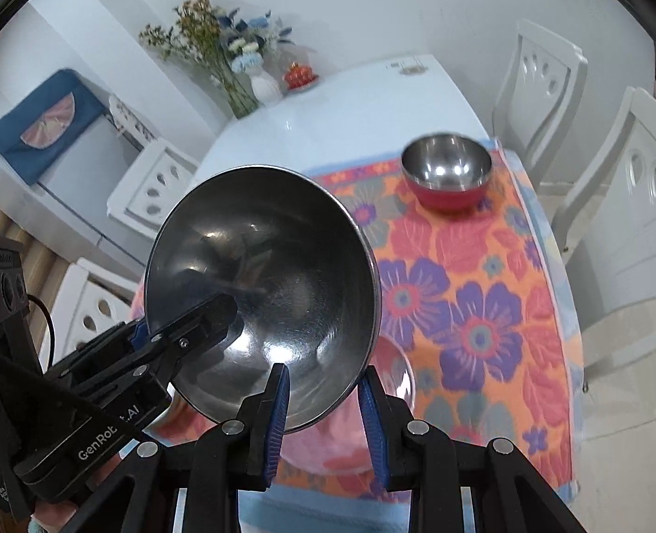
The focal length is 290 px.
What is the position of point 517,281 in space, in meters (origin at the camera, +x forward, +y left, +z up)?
(0.259, -0.204, -0.010)

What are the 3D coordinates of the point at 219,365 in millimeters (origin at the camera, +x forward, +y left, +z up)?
(145, 61, -55)

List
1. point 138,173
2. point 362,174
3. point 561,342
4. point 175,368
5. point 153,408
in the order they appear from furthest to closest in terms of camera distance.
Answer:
point 138,173
point 362,174
point 561,342
point 175,368
point 153,408

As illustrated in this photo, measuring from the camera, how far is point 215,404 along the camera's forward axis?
126 millimetres

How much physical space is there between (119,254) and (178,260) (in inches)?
48.34

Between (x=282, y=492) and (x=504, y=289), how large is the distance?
12.67 inches

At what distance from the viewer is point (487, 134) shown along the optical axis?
419 millimetres

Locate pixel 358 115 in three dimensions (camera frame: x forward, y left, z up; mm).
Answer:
(595, -72, 352)

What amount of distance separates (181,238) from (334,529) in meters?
0.293

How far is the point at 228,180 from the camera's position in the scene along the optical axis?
132 mm

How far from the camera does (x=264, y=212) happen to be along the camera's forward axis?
0.145m

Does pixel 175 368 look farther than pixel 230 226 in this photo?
No

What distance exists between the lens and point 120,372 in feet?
0.287

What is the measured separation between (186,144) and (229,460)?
1149 millimetres

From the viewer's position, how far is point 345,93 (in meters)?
0.703

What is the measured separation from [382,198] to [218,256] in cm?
30.2

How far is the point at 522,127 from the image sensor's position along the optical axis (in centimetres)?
58.9

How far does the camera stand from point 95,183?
910 millimetres

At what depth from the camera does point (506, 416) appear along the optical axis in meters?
0.198

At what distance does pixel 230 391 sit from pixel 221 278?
0.212ft

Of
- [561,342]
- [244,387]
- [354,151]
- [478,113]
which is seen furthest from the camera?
[478,113]

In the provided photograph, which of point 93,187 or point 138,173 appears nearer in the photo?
point 138,173

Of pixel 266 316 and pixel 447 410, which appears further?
pixel 447 410
